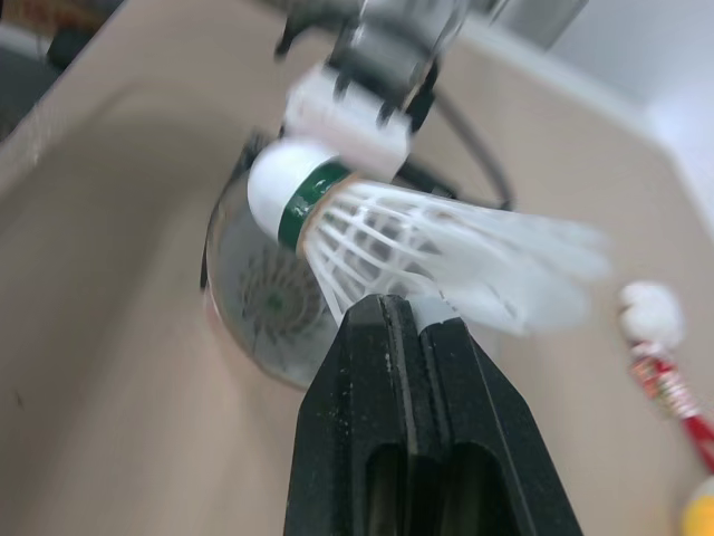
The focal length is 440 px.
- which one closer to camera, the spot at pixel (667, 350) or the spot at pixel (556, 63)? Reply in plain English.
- the spot at pixel (667, 350)
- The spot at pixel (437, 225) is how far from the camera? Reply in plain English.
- Maybe 0.115 meters.
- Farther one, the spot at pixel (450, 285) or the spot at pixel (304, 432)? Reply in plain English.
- It would be the spot at pixel (450, 285).
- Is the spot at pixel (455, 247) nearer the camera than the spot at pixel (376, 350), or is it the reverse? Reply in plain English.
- The spot at pixel (376, 350), it seems.
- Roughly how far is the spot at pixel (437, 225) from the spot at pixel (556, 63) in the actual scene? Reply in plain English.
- Around 0.843 meters, point to point.
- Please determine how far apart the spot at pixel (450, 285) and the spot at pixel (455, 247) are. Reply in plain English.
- I get 0.012 meters.
